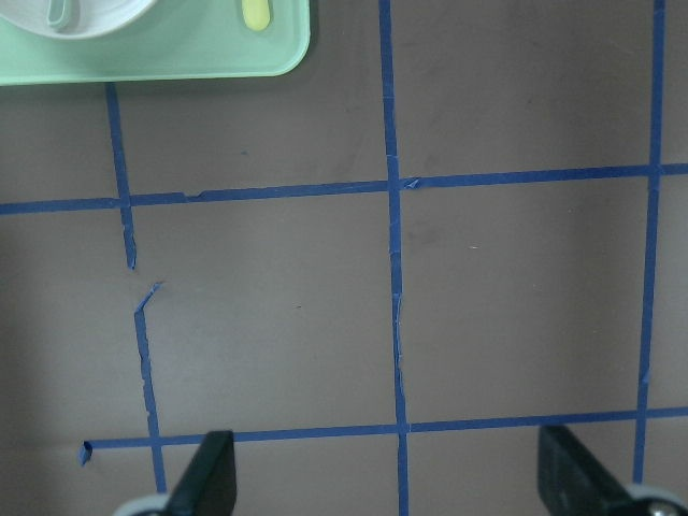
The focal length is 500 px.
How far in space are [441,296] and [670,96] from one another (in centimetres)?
26.7

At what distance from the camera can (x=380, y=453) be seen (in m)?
0.496

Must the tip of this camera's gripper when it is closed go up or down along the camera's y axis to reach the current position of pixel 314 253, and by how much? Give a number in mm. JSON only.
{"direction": "up", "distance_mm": 64}

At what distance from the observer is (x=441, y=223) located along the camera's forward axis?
45.6 centimetres

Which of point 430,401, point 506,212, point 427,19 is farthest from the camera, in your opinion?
point 430,401

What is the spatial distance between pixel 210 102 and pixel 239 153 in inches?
1.95

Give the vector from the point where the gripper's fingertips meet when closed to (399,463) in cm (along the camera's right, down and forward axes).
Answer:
(4.2, 14.6, 33.8)

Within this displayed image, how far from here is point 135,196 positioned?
450mm

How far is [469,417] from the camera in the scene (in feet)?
1.606

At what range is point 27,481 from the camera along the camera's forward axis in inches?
19.58

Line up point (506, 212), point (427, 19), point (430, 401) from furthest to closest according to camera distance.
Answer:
point (430, 401) > point (506, 212) > point (427, 19)

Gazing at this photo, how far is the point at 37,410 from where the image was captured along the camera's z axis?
48.4 centimetres

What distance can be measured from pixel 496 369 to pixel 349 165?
0.240 metres

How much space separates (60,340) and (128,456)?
0.133 m

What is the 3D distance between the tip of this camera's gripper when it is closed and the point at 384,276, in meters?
0.308

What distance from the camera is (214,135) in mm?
442

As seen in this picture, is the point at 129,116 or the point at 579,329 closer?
the point at 129,116

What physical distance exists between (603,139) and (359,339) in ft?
0.937

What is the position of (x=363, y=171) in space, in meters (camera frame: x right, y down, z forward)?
(0.017, -0.079, 0.448)

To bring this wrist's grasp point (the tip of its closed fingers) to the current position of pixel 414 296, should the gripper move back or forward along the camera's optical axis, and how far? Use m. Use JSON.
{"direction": "forward", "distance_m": 0.308}

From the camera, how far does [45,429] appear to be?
488mm

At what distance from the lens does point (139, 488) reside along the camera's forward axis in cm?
50.0

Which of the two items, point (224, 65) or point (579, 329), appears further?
point (579, 329)

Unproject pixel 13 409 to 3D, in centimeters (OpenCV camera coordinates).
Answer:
(-32.4, 14.6, 48.4)

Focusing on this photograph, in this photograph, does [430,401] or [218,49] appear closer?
[218,49]

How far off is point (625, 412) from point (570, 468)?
0.437 metres

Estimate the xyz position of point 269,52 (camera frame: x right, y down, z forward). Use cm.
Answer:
(-6.6, -17.9, 43.0)
